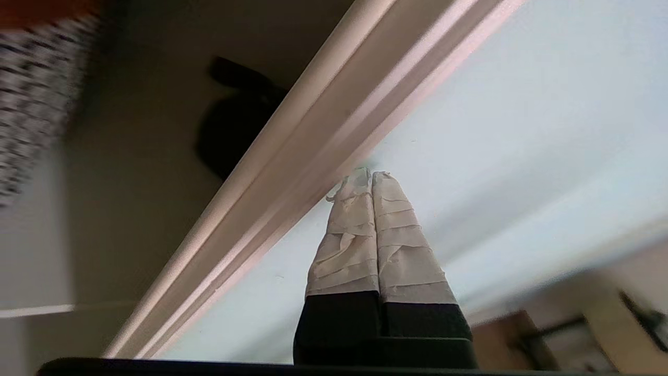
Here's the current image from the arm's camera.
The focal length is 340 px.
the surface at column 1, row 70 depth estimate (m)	0.235
